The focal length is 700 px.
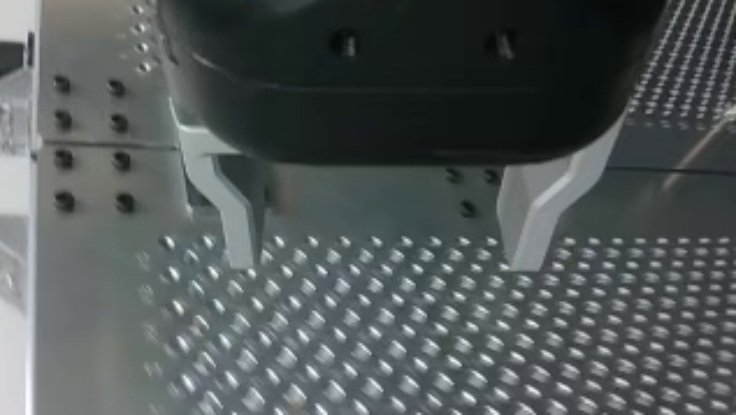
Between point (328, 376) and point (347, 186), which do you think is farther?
point (347, 186)

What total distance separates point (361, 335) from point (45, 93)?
0.752 feet

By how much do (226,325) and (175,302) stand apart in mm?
28

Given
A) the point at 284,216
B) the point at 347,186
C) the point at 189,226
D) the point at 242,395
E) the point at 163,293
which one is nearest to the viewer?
the point at 242,395

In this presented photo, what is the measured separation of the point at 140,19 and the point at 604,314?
0.36 metres

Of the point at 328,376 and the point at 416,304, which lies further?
the point at 416,304

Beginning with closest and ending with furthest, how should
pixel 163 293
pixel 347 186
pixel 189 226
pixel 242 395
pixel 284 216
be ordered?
pixel 242 395 < pixel 163 293 < pixel 189 226 < pixel 284 216 < pixel 347 186

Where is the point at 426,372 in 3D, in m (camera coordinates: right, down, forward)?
(0.030, 0.085, 0.364)

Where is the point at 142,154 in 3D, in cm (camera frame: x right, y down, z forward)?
(-12.9, -3.1, 39.9)

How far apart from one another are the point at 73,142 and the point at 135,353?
0.451 ft

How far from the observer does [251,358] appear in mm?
336

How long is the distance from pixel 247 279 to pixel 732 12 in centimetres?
71.7

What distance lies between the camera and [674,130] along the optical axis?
61.0 cm

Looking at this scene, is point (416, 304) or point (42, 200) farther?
point (416, 304)

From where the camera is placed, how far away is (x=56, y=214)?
0.35m

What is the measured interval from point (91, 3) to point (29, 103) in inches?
3.72

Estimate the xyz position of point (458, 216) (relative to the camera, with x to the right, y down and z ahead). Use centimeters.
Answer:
(5.7, 0.6, 45.1)

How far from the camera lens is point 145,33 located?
0.47 metres

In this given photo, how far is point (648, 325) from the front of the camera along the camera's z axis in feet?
1.45

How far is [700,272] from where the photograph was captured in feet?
1.62

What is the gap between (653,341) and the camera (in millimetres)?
433

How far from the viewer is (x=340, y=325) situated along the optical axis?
365mm

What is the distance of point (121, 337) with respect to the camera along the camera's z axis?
32.1 centimetres
